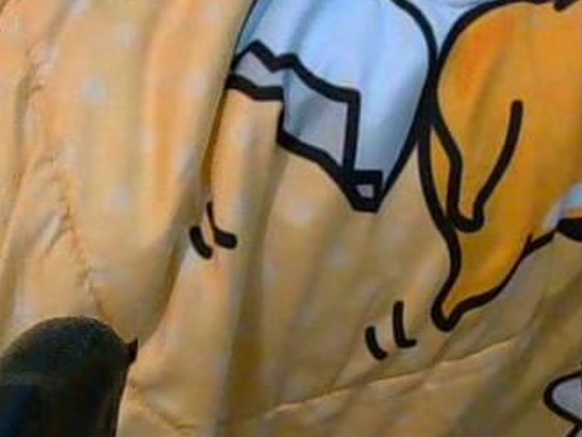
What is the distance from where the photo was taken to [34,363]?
81mm

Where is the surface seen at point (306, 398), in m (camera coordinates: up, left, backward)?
(-0.083, -0.007, -0.323)

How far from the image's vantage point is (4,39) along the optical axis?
27.8 centimetres

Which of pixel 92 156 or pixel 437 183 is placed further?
pixel 437 183

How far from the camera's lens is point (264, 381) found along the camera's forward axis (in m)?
0.305

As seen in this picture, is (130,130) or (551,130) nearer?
(130,130)

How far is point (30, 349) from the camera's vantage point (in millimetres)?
85

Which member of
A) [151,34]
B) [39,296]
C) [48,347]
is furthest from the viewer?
[151,34]

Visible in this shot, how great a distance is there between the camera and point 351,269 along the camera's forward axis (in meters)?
0.303

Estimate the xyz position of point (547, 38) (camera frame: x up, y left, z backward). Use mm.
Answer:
(81, -116, -329)

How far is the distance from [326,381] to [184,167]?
120 millimetres

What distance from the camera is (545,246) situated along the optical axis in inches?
12.93

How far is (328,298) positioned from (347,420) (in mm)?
72

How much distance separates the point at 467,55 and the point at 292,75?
0.270ft

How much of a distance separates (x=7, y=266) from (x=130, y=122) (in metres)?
0.069

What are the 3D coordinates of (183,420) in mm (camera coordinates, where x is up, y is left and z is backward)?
(-79, 42, -274)

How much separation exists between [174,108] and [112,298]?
0.248 ft

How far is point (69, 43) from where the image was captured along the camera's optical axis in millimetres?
283

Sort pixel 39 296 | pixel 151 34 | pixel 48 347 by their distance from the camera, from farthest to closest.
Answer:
pixel 151 34 → pixel 39 296 → pixel 48 347

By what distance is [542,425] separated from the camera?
1.326 feet

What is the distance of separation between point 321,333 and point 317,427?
0.054 meters

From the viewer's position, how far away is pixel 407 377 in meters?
0.336

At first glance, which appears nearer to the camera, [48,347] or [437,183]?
[48,347]
